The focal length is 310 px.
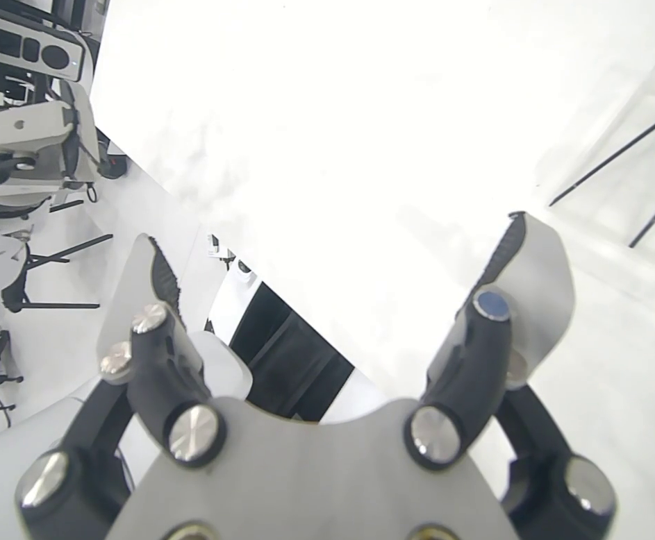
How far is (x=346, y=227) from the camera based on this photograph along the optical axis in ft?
0.973

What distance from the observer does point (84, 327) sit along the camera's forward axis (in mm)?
3077

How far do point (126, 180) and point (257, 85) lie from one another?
2.257 m

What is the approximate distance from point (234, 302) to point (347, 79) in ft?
5.265

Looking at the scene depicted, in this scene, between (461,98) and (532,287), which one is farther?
(461,98)

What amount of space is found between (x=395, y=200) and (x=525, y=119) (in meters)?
0.114

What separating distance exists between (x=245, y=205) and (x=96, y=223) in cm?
273.5

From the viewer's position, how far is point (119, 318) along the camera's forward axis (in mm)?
96

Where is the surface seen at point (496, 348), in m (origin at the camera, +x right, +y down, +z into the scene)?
(0.040, 0.018, 0.076)

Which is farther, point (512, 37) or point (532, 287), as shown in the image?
point (512, 37)

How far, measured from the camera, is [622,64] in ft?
0.524

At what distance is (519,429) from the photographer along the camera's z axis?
84 millimetres

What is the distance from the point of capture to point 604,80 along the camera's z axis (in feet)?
0.544

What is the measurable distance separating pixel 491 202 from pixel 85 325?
3.706 metres

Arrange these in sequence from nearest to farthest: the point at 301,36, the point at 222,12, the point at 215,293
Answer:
the point at 301,36 < the point at 222,12 < the point at 215,293

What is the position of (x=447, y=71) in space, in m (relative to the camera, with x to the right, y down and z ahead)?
(0.095, -0.156, 0.214)

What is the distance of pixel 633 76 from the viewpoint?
0.520ft

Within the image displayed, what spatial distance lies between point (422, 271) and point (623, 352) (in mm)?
130

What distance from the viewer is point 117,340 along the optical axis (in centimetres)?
9.2

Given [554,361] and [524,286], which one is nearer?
[524,286]

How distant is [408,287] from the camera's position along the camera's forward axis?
0.269m

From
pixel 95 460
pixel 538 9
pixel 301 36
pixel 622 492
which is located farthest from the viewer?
pixel 301 36

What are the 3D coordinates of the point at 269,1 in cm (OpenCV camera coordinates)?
(-6.4, -29.0, 28.8)
